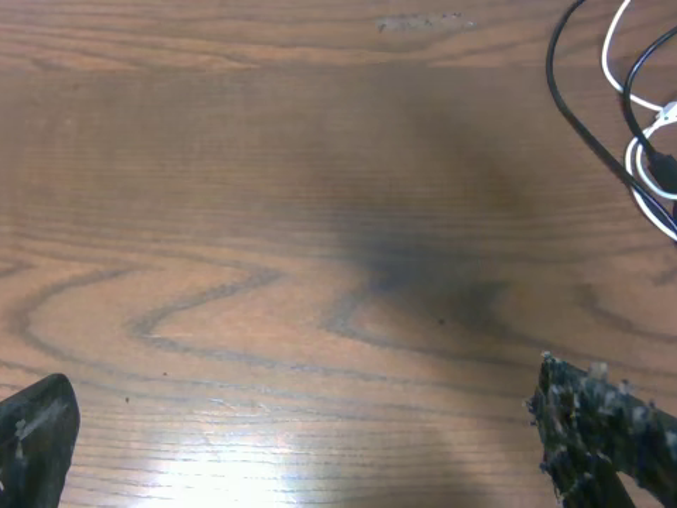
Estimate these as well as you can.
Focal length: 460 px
Query: From the camera's point of view, how much farther is the spot at pixel <248, 450> than the spot at pixel <560, 456>? (in cm) Format: JSON
Result: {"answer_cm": 20.5}
Query: the depth at the spot at pixel <127, 370>? (in cm) Format: JSON
Result: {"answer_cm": 30.8}
Query: Would you say the spot at pixel <402, 99> lies more than 30 cm from where the camera is? Format: JSON
Result: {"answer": true}
